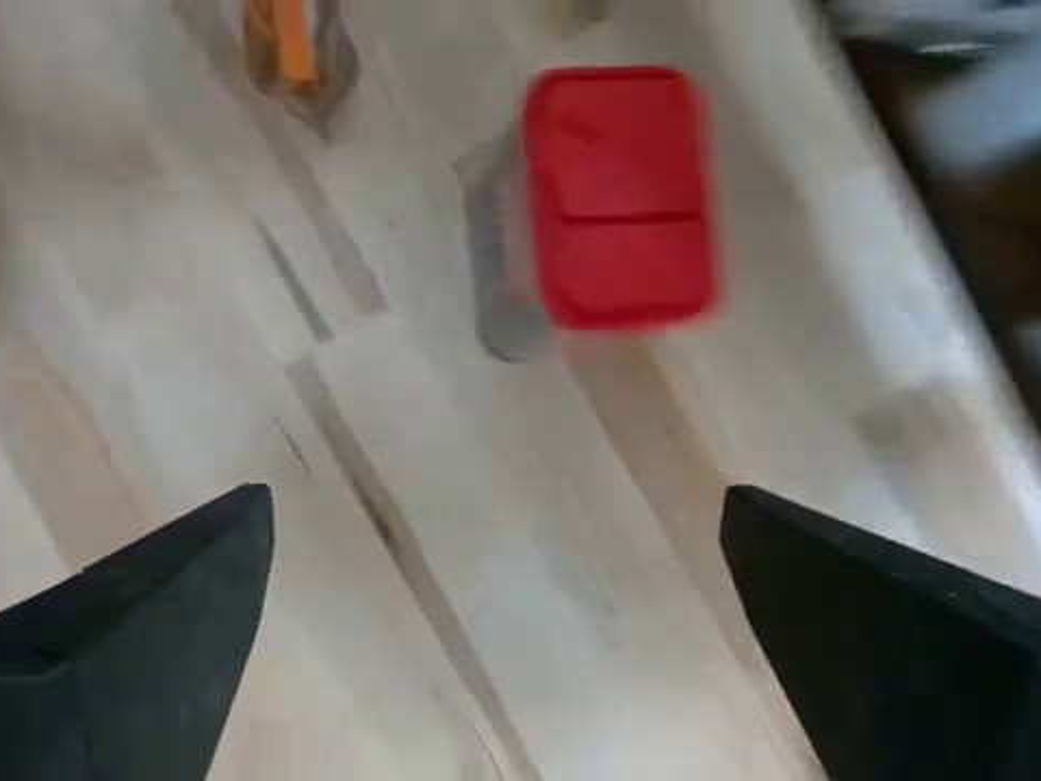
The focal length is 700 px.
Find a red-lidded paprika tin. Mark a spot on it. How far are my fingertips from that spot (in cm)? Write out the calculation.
Where the fingertips would meet: at (504, 513), depth ≈ 10.9 cm
Red-lidded paprika tin: at (617, 198), depth ≈ 16.9 cm
Ahead = object depth - fingertip depth = 16.9 - 10.9 = 6.0 cm
Right of the fingertips ≈ 3.3 cm
Down from the fingertips ≈ -6.6 cm
Distance = √(ahead² + right² + down²) = √(6.0² + 3.3² + (-6.6)²) = 9.5 cm
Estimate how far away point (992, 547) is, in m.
0.270
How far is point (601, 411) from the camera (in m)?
0.252
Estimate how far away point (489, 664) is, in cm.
24.1
